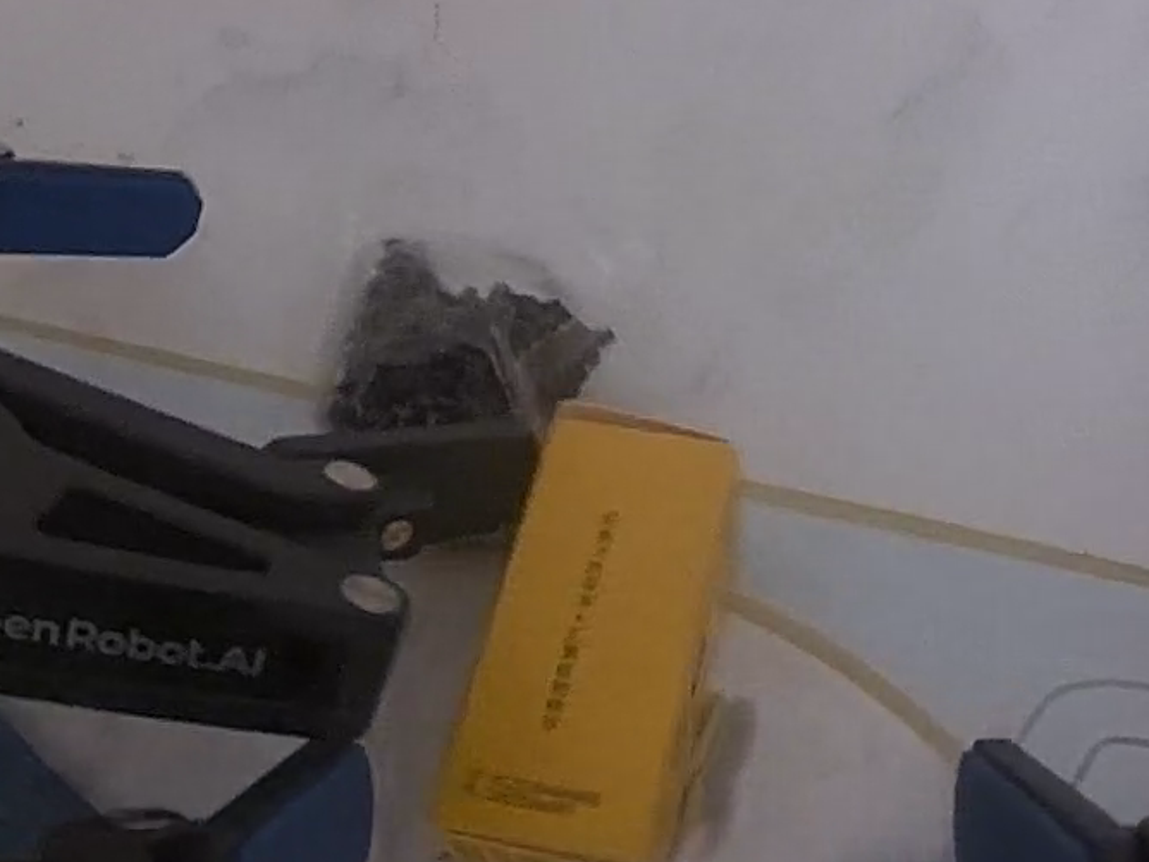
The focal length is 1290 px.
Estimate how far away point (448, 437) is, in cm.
21.1
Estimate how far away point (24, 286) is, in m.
0.282
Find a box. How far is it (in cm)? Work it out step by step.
Pixel: (575, 751)
Endpoints: (488, 626), (706, 695)
Size in the image = √((706 − 488)² + (695 − 626)²) = 229 px
True size ≈ 3.3 cm
Distance from the camera = focal length × true size ÷ size in the image = 1290 × 3.3 ÷ 229 = 18.6 cm
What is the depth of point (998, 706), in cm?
20.4
